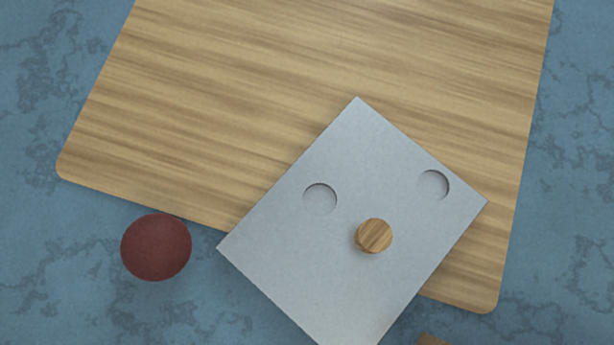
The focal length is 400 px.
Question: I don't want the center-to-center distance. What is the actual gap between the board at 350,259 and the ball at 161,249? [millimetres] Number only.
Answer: 13

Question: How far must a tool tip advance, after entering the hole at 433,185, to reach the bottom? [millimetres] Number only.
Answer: 4

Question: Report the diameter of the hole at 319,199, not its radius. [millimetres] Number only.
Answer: 22

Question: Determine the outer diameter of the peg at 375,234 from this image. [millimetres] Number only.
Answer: 20

